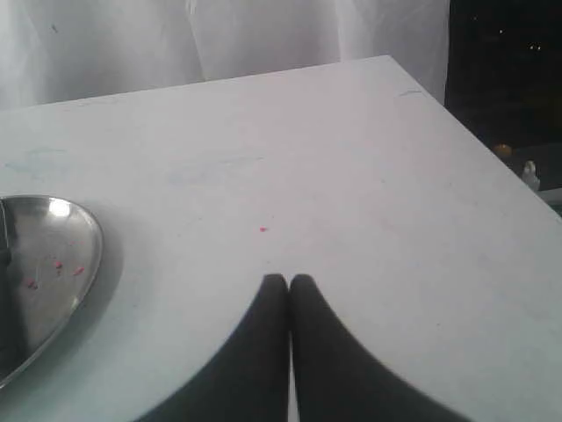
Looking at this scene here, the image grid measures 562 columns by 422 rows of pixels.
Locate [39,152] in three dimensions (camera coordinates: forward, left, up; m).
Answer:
(0.498, 0.273, 0.045)

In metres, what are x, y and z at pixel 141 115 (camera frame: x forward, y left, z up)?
(0.554, 0.175, 0.098)

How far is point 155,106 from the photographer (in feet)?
1.871

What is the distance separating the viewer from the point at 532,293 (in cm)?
30.9

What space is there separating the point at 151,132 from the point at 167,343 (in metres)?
0.300

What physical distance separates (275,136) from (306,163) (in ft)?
0.210

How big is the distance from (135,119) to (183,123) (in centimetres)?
6.7

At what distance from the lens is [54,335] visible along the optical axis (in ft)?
0.936

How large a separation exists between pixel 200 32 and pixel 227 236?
0.439 metres

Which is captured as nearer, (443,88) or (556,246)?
(556,246)

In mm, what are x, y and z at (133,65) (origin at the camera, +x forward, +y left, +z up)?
(708, 238, 206)

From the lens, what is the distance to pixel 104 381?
0.881ft

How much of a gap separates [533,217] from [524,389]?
163mm

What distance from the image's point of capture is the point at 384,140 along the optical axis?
470mm

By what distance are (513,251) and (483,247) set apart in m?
0.021

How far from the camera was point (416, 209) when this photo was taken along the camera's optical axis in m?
0.380

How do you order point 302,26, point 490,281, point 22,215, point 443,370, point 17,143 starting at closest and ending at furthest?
point 443,370 → point 490,281 → point 22,215 → point 17,143 → point 302,26

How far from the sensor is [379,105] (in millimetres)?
534

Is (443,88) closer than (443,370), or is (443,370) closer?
(443,370)

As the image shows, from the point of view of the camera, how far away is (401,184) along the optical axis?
40.9cm

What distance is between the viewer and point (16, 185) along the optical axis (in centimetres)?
44.6

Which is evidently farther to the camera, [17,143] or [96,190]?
[17,143]

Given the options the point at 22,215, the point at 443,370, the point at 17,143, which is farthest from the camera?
the point at 17,143
